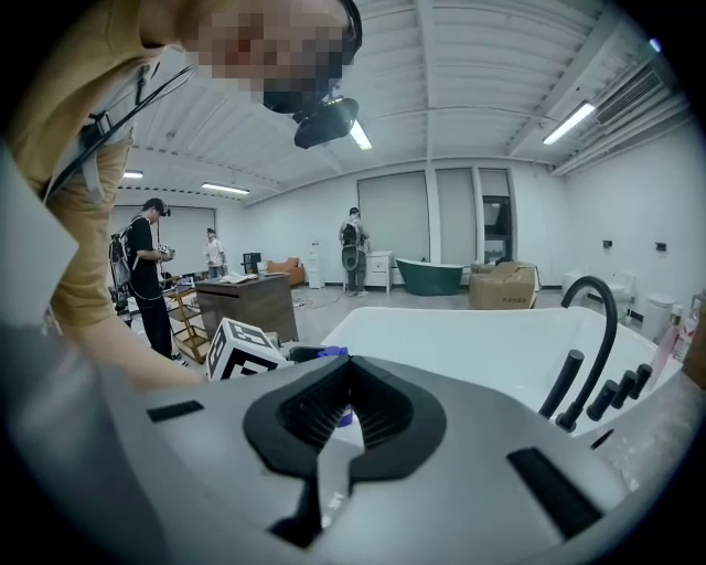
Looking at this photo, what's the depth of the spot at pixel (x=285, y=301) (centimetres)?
127.1 centimetres.
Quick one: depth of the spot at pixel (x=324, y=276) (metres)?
Its depth is about 4.270 metres.
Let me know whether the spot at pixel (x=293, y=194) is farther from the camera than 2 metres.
yes
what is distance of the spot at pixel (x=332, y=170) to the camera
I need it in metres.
3.476 metres.
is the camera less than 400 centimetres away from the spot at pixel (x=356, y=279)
yes
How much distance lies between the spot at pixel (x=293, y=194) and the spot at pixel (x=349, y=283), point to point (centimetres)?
Just about 295.8 centimetres.
